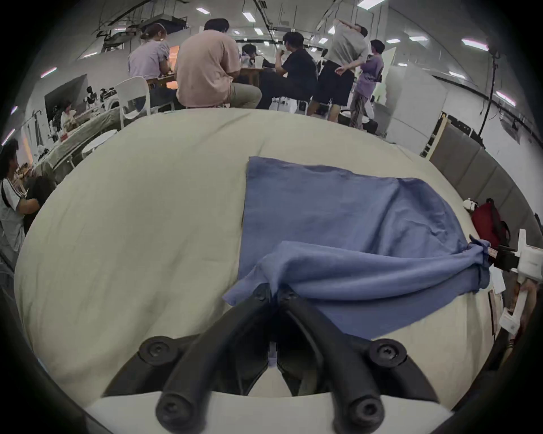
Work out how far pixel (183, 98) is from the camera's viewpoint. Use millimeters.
About 873 millimeters from the camera.

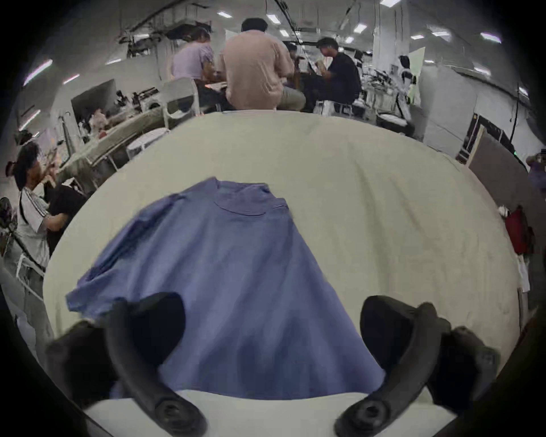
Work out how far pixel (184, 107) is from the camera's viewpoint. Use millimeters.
About 1049 millimeters from the camera.

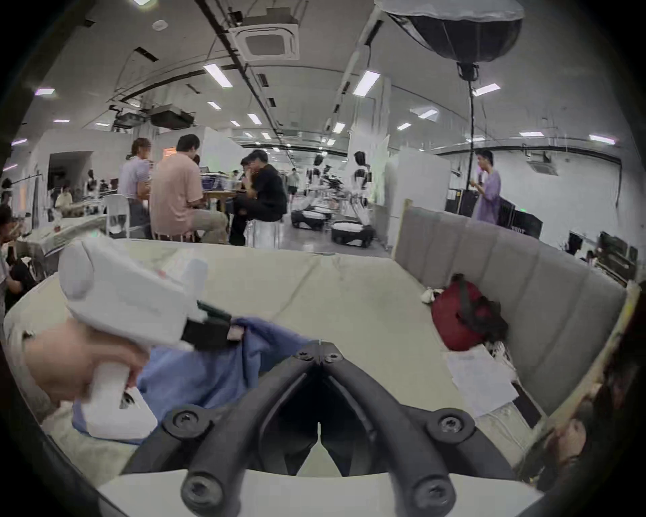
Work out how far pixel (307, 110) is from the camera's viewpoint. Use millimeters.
About 6109 millimeters from the camera.

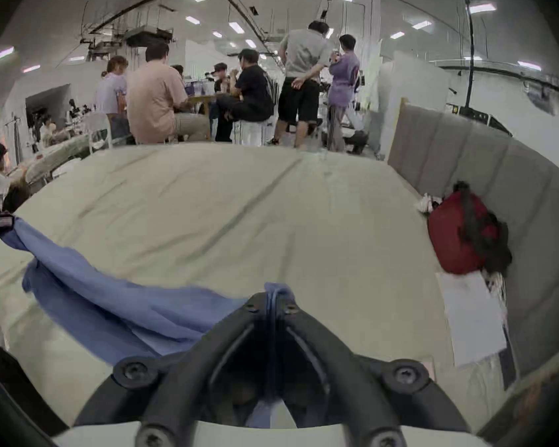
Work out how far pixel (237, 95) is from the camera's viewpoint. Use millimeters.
About 1575 millimeters from the camera.

